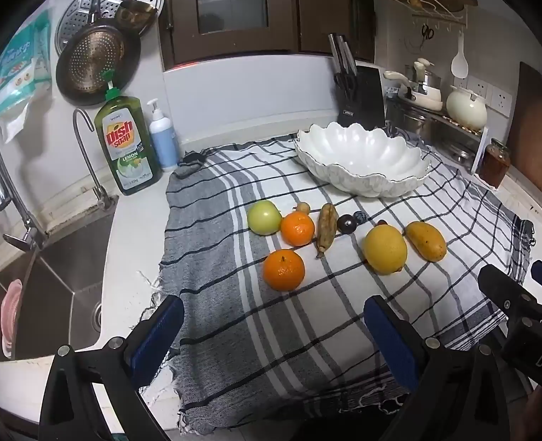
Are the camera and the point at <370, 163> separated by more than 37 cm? yes
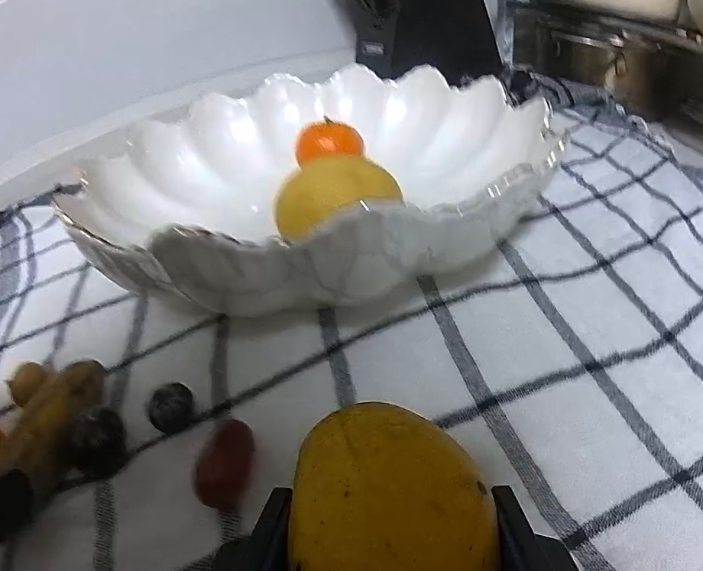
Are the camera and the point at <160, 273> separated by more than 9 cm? yes
